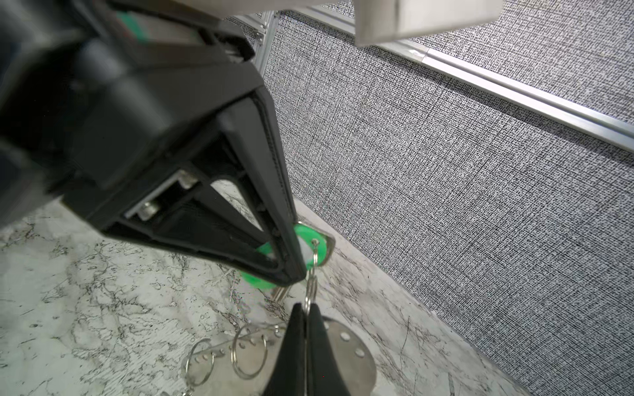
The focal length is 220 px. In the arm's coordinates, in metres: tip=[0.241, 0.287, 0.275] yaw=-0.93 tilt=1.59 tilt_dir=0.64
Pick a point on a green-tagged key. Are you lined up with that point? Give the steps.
Green-tagged key: at (305, 236)
Where the gripper would land if lowered vertically: (305, 316)
Offset right in the image ~ -0.009 m
Offset up in the image ~ 0.019 m
Image right, in the arm's axes = (cos(yaw), sin(yaw)) = (cos(-0.93), sin(-0.93)) = (0.598, -0.802)
Image up, in the arm's axes = (-sin(yaw), cos(yaw)) = (0.802, 0.598)
Move = offset right * image right + offset up * image up = -0.009 * (0.598, -0.802) + 0.019 * (0.802, 0.598) = (0.010, 0.019) m
New position = tip + move = (0.241, 0.287) + (0.010, 0.019) = (0.251, 0.306) m
Length of the move = sqrt(0.010**2 + 0.019**2) = 0.021 m
Lined up (within 0.02 m)? 0.021 >= 0.02, so no
